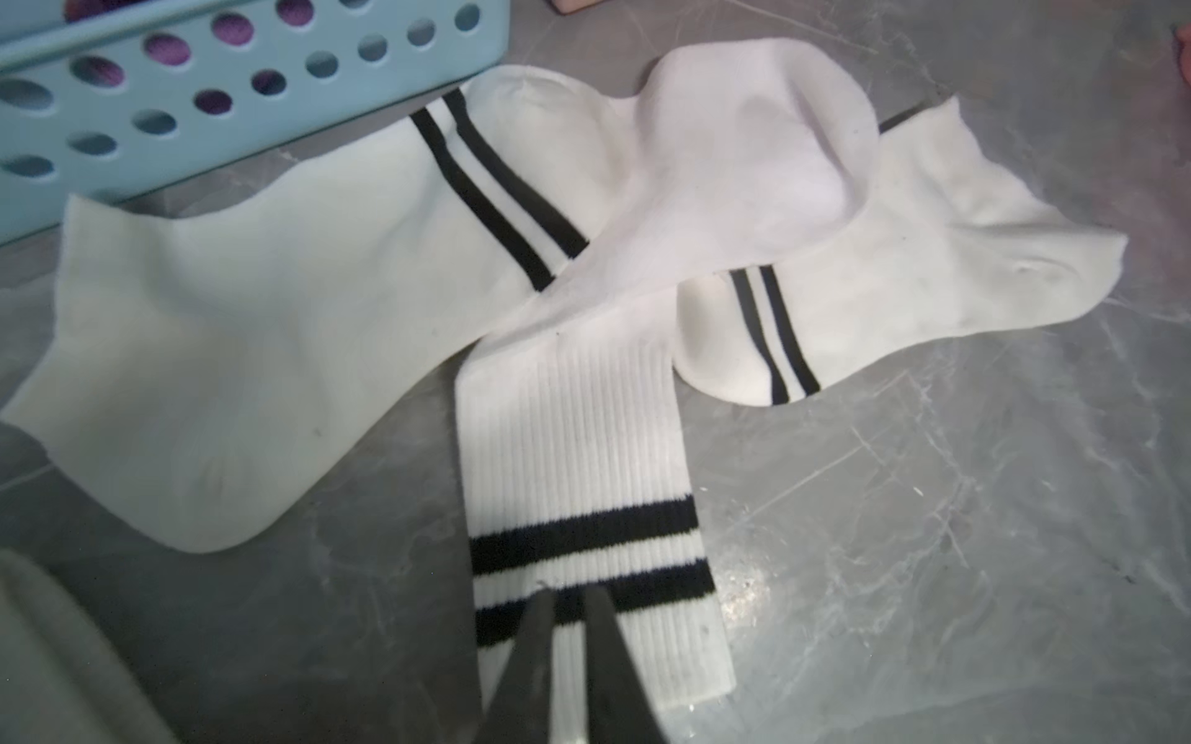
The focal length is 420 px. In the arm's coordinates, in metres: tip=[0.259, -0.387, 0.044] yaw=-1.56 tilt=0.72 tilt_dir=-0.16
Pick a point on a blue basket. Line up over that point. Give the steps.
Blue basket: at (118, 122)
Spot straight below the gripper: (562, 582)
Error right in the image ≈ -0.123 m
Error up in the image ≈ 0.115 m
Image right, in the arm's axes = (cos(yaw), sin(yaw)) = (cos(-1.56), sin(-1.56)) = (0.011, -1.000)
Image up, in the arm's axes = (-sin(yaw), cos(yaw)) = (1.000, 0.011)
Move = error right * image right + error up * image up = -0.123 * (0.011, -1.000) + 0.115 * (1.000, 0.011) = (0.114, 0.124) m
Target = tip + move = (0.259, -0.387) + (0.114, 0.124) = (0.373, -0.263) m
Distance to move = sqrt(0.114^2 + 0.124^2) = 0.168 m
Lined up to begin with (within 0.02 m)? 0.168 >= 0.02, so no
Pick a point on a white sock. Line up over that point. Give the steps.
White sock: at (957, 256)
Spot straight below the gripper: (562, 582)
Error right in the image ≈ 0.151 m
Error up in the image ≈ 0.104 m
Image right, in the arm's axes = (cos(yaw), sin(yaw)) = (cos(-1.56), sin(-1.56)) = (0.011, -1.000)
Image up, in the arm's axes = (-sin(yaw), cos(yaw)) = (1.000, 0.011)
Move = error right * image right + error up * image up = 0.151 * (0.011, -1.000) + 0.104 * (1.000, 0.011) = (0.106, -0.150) m
Target = tip + move = (0.259, -0.387) + (0.106, -0.150) = (0.365, -0.537) m
Distance to move = sqrt(0.106^2 + (-0.150)^2) = 0.184 m
Lined up to begin with (within 0.02 m)? 0.184 >= 0.02, so no
